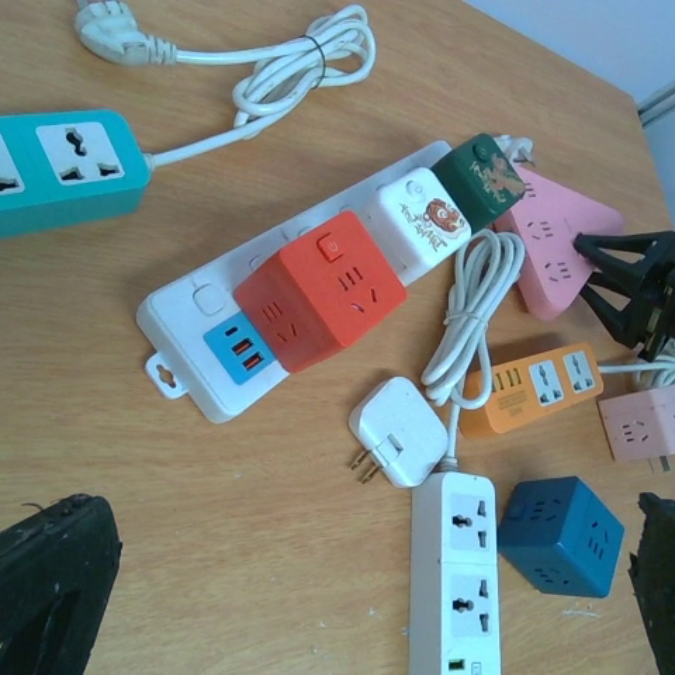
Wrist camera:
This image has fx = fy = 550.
the teal USB socket seen at (17, 175) lateral side relative to the gripper: Left
L/R of the dark green cube plug seen at (477, 175) w.r.t. gripper: Right
the white corded plug seen at (398, 429) horizontal side vs hand: Right
TCP advance needed to reach the teal USB socket seen at (17, 175): 197 millimetres
remaining gripper advance to the white corded plug seen at (398, 429): 230 millimetres
